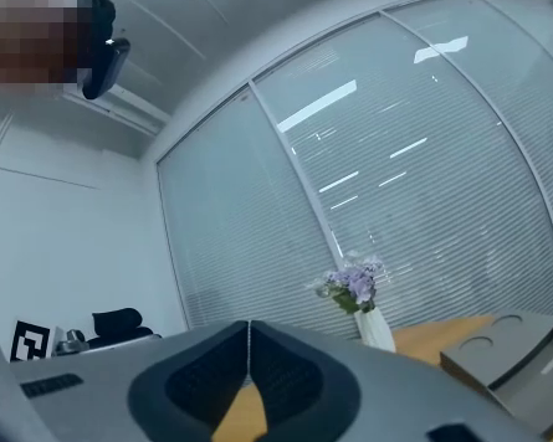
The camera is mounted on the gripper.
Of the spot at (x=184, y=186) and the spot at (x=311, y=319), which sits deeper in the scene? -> the spot at (x=184, y=186)
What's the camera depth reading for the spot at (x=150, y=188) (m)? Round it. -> about 1.5 m
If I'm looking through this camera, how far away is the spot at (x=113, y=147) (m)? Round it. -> about 1.4 m
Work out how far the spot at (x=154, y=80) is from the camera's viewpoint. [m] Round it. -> about 1.4 m
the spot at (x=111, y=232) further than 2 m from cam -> nope
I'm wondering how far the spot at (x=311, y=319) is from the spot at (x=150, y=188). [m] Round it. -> about 1.6 m
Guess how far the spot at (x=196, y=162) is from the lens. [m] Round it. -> about 1.3 m
